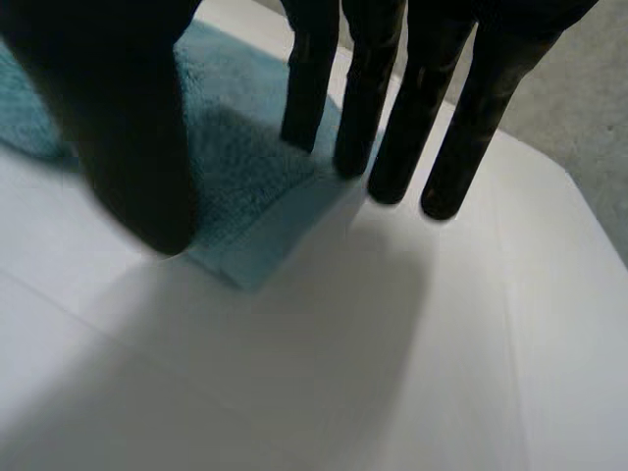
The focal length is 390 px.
Which of these two is further from the camera: the surface at [473, 408], the surface at [620, 121]?
surface at [620, 121]
